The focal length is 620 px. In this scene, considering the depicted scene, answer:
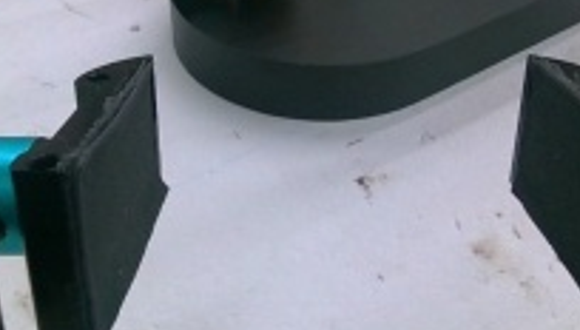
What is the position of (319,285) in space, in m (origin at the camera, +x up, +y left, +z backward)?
(-0.040, -0.010, -0.212)

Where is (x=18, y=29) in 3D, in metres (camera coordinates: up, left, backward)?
(0.072, 0.145, -0.321)

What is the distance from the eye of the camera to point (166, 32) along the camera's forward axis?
0.321 meters

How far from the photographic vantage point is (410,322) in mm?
202

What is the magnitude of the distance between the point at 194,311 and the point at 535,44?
22.1 cm

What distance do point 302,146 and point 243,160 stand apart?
26mm

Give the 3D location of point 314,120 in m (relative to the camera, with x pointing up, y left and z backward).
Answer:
(0.020, -0.010, -0.270)

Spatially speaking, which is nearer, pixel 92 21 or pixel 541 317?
pixel 541 317

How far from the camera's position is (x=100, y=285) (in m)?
0.081

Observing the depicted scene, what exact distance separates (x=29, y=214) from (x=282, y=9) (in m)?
0.277

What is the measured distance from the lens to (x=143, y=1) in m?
0.343

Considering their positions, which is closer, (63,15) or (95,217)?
(95,217)

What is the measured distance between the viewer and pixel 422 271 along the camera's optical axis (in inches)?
8.50

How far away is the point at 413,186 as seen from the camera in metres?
0.244

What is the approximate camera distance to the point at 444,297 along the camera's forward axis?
209mm

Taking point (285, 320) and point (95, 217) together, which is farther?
point (285, 320)

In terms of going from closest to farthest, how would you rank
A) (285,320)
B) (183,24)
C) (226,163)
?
(285,320) → (226,163) → (183,24)

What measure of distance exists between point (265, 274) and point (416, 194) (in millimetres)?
68

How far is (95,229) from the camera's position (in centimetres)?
7.9

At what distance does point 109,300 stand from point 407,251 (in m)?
0.153

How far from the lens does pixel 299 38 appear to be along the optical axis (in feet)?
1.035

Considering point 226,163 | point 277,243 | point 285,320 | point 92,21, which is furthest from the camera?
point 92,21

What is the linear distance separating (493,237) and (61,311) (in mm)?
179
